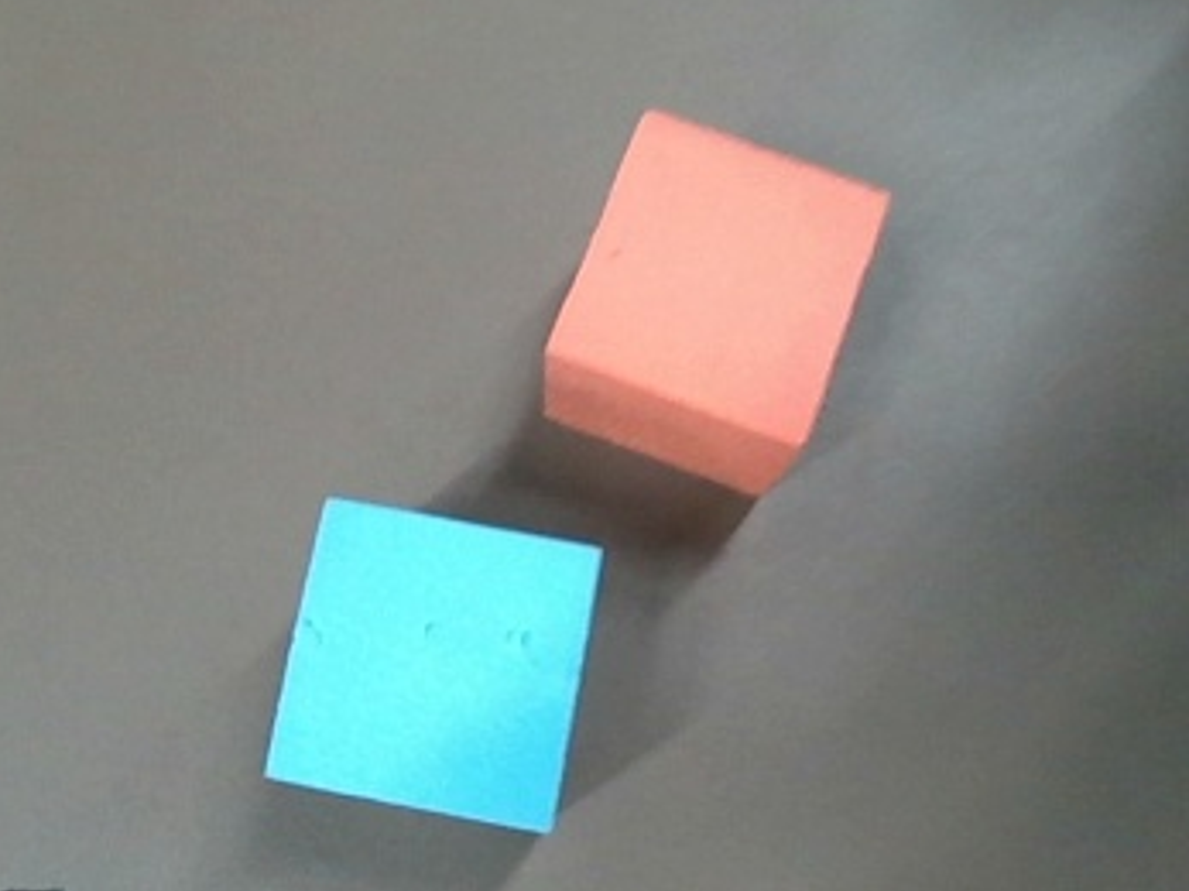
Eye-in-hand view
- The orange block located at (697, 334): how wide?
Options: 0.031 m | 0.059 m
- 0.059 m
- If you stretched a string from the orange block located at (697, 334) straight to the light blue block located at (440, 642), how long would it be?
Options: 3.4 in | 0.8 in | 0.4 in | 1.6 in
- 3.4 in
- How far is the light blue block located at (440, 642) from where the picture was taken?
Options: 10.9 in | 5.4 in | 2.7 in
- 10.9 in
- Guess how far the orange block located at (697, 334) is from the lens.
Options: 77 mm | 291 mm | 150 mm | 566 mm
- 291 mm
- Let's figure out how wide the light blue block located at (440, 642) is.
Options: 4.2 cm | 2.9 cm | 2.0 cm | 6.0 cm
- 6.0 cm
